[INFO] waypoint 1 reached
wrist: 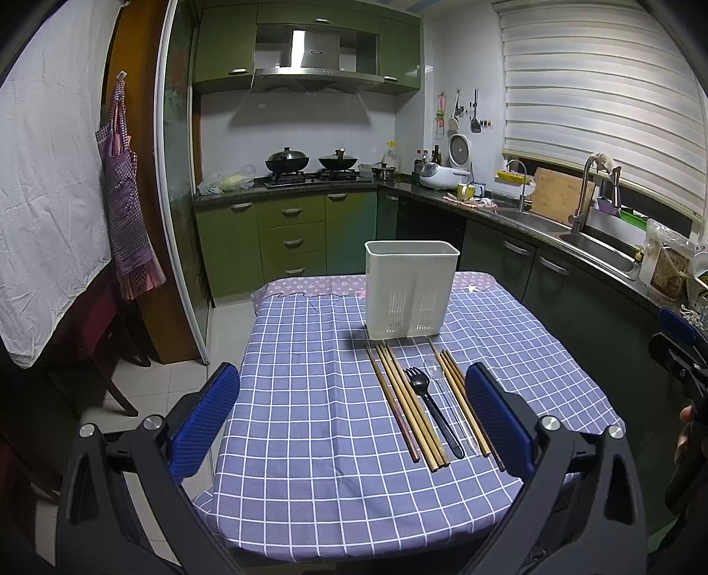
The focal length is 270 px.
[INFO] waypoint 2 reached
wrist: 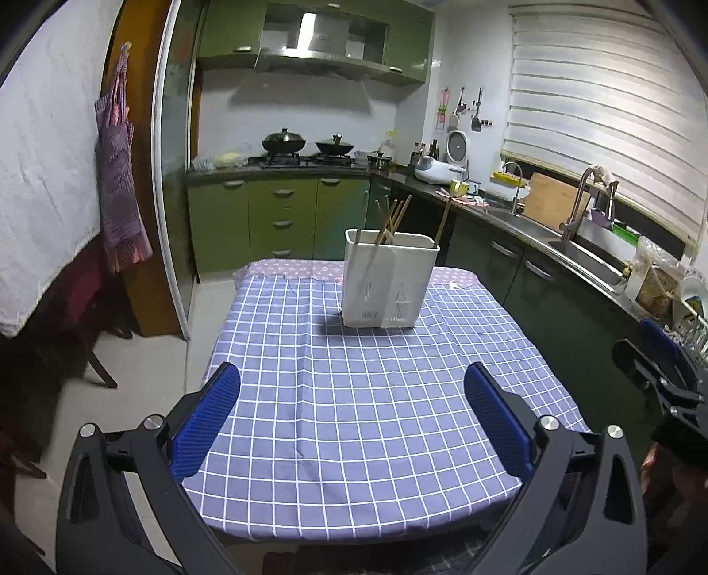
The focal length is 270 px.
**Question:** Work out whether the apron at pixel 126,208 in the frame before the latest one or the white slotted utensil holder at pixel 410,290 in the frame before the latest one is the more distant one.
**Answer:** apron

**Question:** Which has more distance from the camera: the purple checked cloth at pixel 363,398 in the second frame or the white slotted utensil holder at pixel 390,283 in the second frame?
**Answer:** white slotted utensil holder

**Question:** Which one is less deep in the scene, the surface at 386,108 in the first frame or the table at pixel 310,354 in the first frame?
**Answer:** table at pixel 310,354 in the first frame

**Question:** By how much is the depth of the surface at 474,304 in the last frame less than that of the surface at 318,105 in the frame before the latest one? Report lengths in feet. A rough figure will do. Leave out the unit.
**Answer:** 4

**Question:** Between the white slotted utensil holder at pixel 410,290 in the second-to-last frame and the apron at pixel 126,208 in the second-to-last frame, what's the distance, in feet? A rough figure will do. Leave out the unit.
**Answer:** 4

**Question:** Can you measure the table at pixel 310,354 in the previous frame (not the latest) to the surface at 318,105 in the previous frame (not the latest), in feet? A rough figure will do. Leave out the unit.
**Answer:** 7

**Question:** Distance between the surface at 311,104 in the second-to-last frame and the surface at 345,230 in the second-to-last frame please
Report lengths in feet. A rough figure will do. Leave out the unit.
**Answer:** 4

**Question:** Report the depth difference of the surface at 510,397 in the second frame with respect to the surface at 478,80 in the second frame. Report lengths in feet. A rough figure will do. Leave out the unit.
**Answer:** -4

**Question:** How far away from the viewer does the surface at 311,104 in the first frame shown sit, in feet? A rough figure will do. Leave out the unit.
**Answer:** 6

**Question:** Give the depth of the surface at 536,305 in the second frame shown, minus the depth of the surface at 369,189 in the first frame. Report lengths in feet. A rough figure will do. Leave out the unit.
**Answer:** -3

